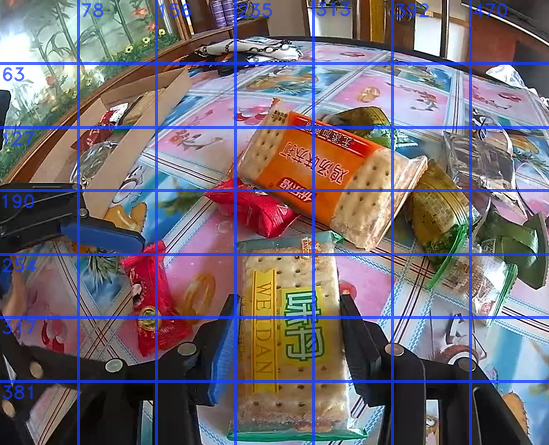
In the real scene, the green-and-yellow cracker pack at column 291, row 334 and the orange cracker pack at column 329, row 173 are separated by 8.9 centimetres, point to point.
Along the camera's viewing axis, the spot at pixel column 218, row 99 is 31.2 centimetres out.
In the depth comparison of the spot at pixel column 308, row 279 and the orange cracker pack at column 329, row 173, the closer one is the spot at pixel column 308, row 279.
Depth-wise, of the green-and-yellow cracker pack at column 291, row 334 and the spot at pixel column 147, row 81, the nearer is the green-and-yellow cracker pack at column 291, row 334.
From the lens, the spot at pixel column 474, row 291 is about 9.8 centimetres away.
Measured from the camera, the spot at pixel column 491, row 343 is 8.8 centimetres away.
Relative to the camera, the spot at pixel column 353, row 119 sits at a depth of 19.9 centimetres.
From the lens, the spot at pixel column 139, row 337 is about 11.4 centimetres away.
